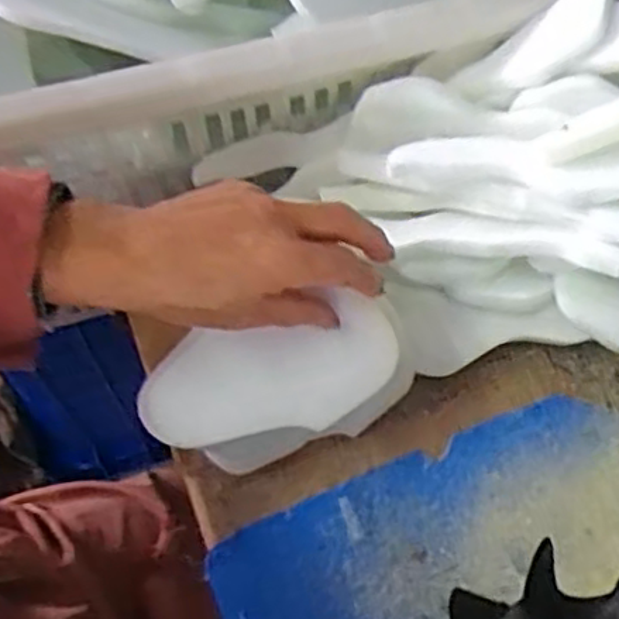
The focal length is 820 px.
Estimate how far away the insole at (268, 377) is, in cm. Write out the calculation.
Edge pixels: (139, 417), (398, 340)
Physical size ≈ 15.4 cm
Size in the image = √((398 - 139)² + (417 - 340)²) = 270 px
Depth = focal length · physical size / size in the image = 820 · 15.4 / 270 = 46.8 cm
